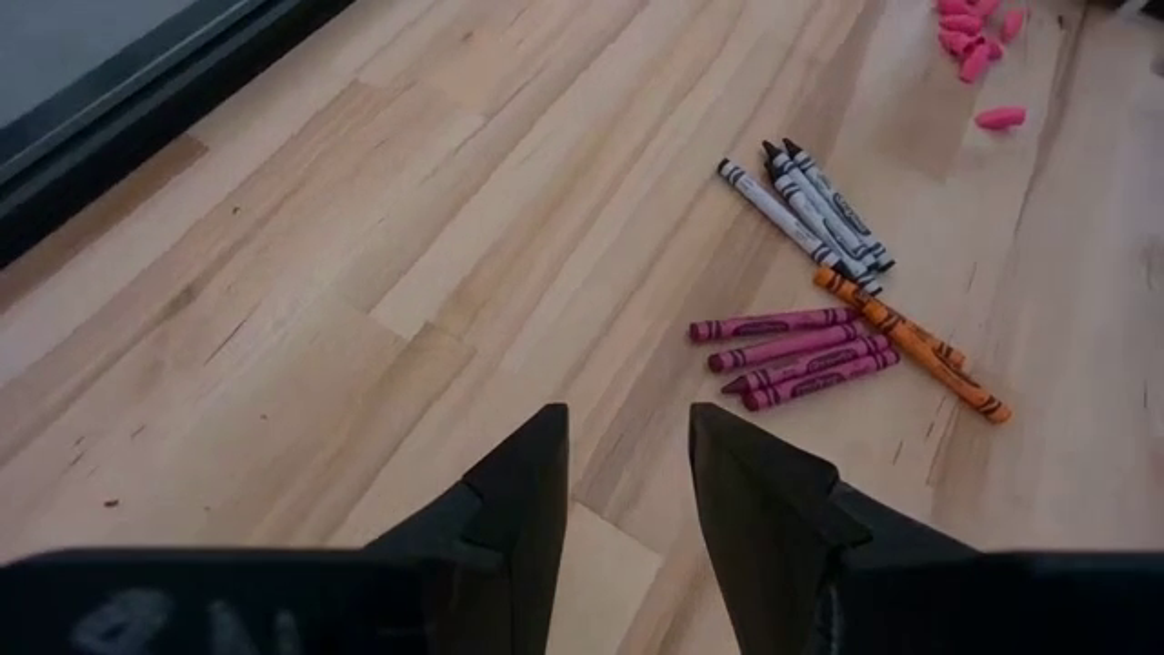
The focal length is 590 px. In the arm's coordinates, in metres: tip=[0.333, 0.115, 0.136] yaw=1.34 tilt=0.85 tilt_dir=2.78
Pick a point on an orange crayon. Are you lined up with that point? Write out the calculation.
Orange crayon: at (883, 317)
Where the gripper would land, going straight down: (563, 549)
Offset right in the picture: about 0.152 m
Offset up in the picture: about 0.107 m
Picture right, in the arm's axes = (cos(yaw), sin(yaw)) = (cos(1.34), sin(1.34)) = (0.229, 0.973)
Picture up, in the arm's axes = (-sin(yaw), cos(yaw)) = (-0.973, 0.229)
Move = offset right * picture right + offset up * picture up = 0.152 * (0.229, 0.973) + 0.107 * (-0.973, 0.229) = (-0.069, 0.172) m
Goal = tip + move = (0.333, 0.115) + (-0.069, 0.172) = (0.264, 0.287) m
Length of the move = sqrt((-0.069)^2 + 0.172^2) = 0.185 m
Lined up (within 0.02 m)? 0.185 >= 0.02, so no
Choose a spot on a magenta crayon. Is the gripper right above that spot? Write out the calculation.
Magenta crayon: at (761, 399)
Where the gripper would land, going straight down: (563, 549)
Offset right in the picture: about 0.086 m
Offset up in the picture: about 0.063 m
Picture right, in the arm's axes = (cos(yaw), sin(yaw)) = (cos(1.34), sin(1.34)) = (0.229, 0.973)
Picture up, in the arm's axes = (-sin(yaw), cos(yaw)) = (-0.973, 0.229)
Move = offset right * picture right + offset up * picture up = 0.086 * (0.229, 0.973) + 0.063 * (-0.973, 0.229) = (-0.042, 0.098) m
Goal = tip + move = (0.333, 0.115) + (-0.042, 0.098) = (0.291, 0.213) m
Length of the move = sqrt((-0.042)^2 + 0.098^2) = 0.107 m
Lined up (within 0.02 m)? 0.107 >= 0.02, so no
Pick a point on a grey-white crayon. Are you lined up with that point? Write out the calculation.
Grey-white crayon: at (733, 173)
Where the gripper would land, going straight down: (563, 549)
Offset right in the picture: about 0.086 m
Offset up in the picture: about 0.189 m
Picture right, in the arm's axes = (cos(yaw), sin(yaw)) = (cos(1.34), sin(1.34)) = (0.229, 0.973)
Picture up, in the arm's axes = (-sin(yaw), cos(yaw)) = (-0.973, 0.229)
Move = offset right * picture right + offset up * picture up = 0.086 * (0.229, 0.973) + 0.189 * (-0.973, 0.229) = (-0.164, 0.127) m
Goal = tip + move = (0.333, 0.115) + (-0.164, 0.127) = (0.169, 0.242) m
Length of the move = sqrt((-0.164)^2 + 0.127^2) = 0.207 m
Lined up (within 0.02 m)? 0.207 >= 0.02, so no
